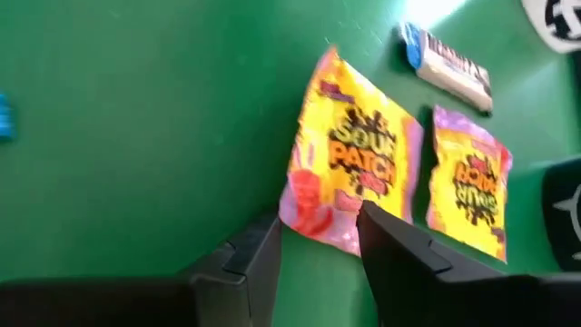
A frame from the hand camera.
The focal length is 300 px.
Straight-line range from the fingertips to the yellow packet at column 475, row 159: 11 centimetres.
